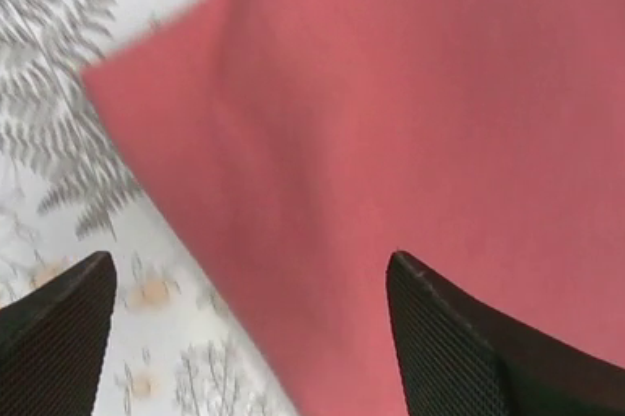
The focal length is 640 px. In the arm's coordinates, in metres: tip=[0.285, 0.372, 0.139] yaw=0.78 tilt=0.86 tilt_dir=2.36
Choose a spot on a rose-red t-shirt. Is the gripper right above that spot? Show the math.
Rose-red t-shirt: at (497, 148)
Spot straight below the gripper: (256, 233)
Gap right in the image: about 0.092 m
Gap up in the image: about 0.032 m
Image right, in the arm's axes = (cos(yaw), sin(yaw)) = (cos(0.78), sin(0.78)) = (0.711, 0.703)
Image up, in the arm's axes = (-sin(yaw), cos(yaw)) = (-0.703, 0.711)
Move = gap right * image right + gap up * image up = 0.092 * (0.711, 0.703) + 0.032 * (-0.703, 0.711) = (0.043, 0.087) m
Target = tip + move = (0.285, 0.372) + (0.043, 0.087) = (0.328, 0.459) m
Length of the move = sqrt(0.043^2 + 0.087^2) = 0.097 m
Lined up (within 0.02 m)? 0.097 >= 0.02, so no
